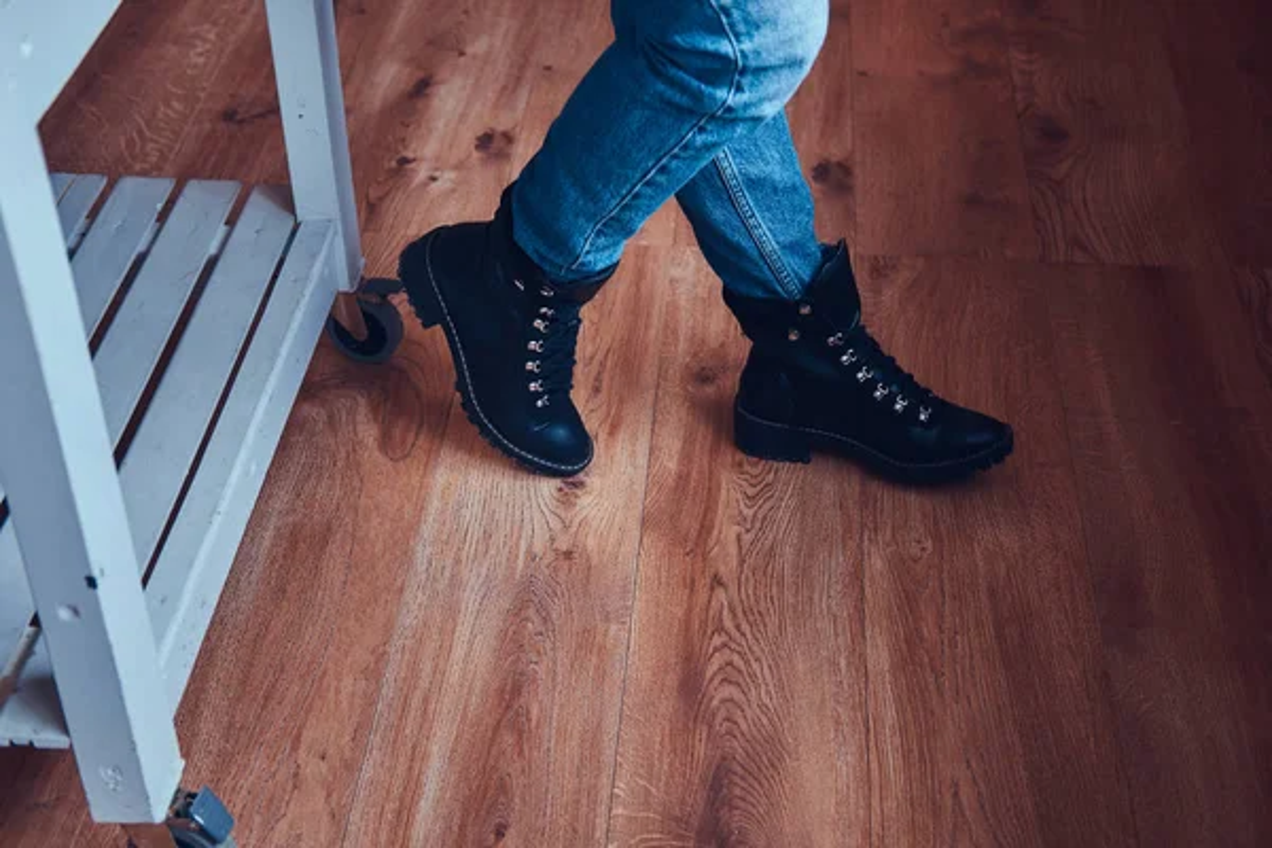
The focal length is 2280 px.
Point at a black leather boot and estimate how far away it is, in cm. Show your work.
Location: (849, 391)
Edge pixels: (726, 299), (986, 467)
Span in pixels = sqrt((986 - 726)^2 + (467 - 299)^2) = 310 px
Real span: about 29.8 cm
Distance from the camera = focal length * real span / span in pixels = 2280 * 29.8 / 310 = 219.2 cm
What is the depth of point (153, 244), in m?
2.147
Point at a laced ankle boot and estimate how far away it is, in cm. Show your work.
Location: (505, 338)
Edge pixels: (454, 225), (569, 475)
Span in pixels = sqrt((569 - 454)^2 + (475 - 225)^2) = 275 px
Real span: about 25.9 cm
Distance from the camera = focal length * real span / span in pixels = 2280 * 25.9 / 275 = 214.7 cm
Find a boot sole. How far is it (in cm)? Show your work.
Location: (836, 444)
Edge pixels: (734, 435), (999, 463)
Span in pixels = sqrt((999 - 734)^2 + (463 - 435)^2) = 266 px
Real span: about 26.1 cm
Distance from the camera = focal length * real span / span in pixels = 2280 * 26.1 / 266 = 223.7 cm
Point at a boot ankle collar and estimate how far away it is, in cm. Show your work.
Location: (804, 310)
Edge pixels: (743, 327), (855, 287)
Span in pixels = sqrt((855 - 743)^2 + (327 - 287)^2) = 119 px
Real span: about 11.2 cm
Distance from the camera = focal length * real span / span in pixels = 2280 * 11.2 / 119 = 214.6 cm
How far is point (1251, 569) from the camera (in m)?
2.138
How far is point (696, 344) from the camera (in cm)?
238.6
